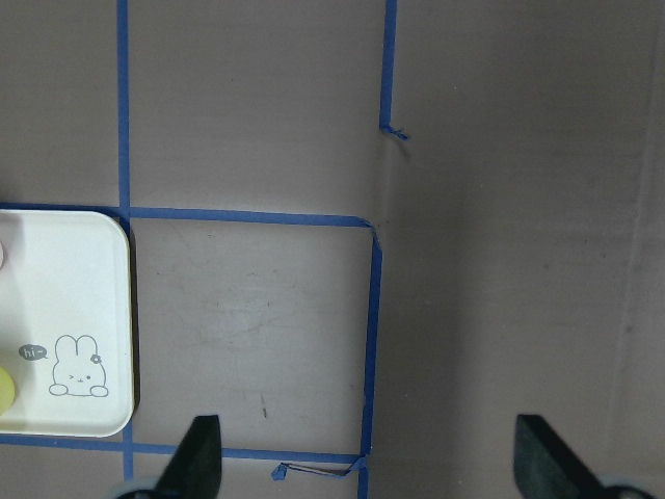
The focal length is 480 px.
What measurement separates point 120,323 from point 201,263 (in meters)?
0.101

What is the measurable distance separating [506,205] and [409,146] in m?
0.106

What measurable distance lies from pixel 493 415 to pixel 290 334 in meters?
0.216

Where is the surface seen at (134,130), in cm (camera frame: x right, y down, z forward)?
(-18.6, -11.2, 44.6)

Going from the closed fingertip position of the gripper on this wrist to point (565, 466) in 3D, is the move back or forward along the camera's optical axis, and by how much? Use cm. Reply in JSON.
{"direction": "back", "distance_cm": 4.5}

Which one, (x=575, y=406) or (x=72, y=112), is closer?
(x=72, y=112)

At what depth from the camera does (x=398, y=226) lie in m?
0.453

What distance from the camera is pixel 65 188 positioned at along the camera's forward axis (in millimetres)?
454

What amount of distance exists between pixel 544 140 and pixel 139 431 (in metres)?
0.484

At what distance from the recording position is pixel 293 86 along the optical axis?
438 millimetres

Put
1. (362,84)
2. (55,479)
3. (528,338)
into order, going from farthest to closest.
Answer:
(55,479), (528,338), (362,84)

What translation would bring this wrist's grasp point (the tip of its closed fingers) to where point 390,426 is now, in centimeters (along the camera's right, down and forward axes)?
(4.2, 11.7, 32.0)

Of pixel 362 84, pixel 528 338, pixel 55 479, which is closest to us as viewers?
pixel 362 84

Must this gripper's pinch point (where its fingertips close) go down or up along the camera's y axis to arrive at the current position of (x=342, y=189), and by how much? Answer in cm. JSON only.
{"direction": "up", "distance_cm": 11.5}

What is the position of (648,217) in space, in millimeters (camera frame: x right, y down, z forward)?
(292, -31, 448)

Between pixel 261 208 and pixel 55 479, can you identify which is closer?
pixel 261 208

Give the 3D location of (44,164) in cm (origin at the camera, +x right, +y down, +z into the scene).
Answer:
(-27.3, -8.1, 45.2)

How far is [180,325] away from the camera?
1.543ft

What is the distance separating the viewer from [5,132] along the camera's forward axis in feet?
1.471

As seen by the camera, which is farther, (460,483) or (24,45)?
(460,483)

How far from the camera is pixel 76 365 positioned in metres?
0.477

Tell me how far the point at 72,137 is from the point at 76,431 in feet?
0.955

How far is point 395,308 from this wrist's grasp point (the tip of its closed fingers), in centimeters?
30.7

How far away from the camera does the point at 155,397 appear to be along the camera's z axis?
48.1 centimetres

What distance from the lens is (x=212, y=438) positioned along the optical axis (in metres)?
0.135

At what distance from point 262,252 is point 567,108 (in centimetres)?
30.9

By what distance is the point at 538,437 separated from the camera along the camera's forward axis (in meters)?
0.130
